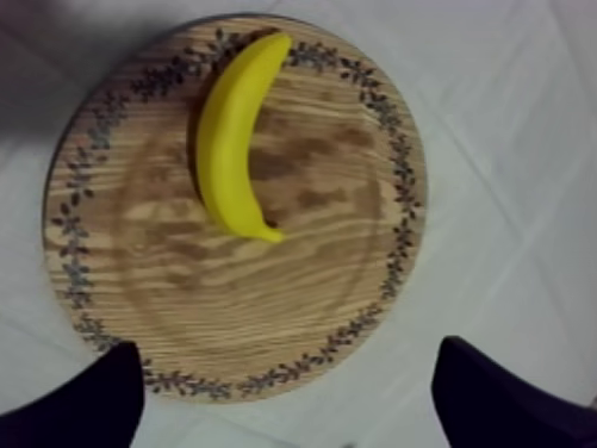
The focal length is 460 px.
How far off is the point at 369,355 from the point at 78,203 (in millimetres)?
310

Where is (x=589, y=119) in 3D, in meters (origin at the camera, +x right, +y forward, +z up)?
(0.387, 0.513, 0.138)

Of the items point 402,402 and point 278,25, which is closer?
point 278,25

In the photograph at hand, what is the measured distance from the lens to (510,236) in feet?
1.618

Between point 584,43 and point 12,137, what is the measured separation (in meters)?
0.572

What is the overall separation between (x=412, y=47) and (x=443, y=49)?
36 millimetres

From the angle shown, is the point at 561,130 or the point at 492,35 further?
the point at 561,130

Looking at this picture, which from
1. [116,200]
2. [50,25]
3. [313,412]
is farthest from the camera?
[313,412]

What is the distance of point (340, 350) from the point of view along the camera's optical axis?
41.2 centimetres

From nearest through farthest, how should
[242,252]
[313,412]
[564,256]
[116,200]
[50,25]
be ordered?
[50,25], [116,200], [242,252], [313,412], [564,256]

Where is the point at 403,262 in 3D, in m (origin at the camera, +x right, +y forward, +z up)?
(0.095, 0.411, -0.035)

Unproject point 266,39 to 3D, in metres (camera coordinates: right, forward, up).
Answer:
(-0.020, 0.286, 0.121)

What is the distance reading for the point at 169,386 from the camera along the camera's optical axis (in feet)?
1.154

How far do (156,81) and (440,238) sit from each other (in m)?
0.301

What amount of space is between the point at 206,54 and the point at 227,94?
0.121ft

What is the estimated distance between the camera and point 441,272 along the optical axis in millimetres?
457

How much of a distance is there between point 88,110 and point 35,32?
0.065 meters

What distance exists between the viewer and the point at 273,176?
0.344 meters

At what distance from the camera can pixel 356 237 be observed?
1.279 ft

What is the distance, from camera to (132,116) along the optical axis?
28.3 centimetres

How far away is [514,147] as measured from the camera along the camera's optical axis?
45.3 centimetres

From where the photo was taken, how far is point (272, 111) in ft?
1.074
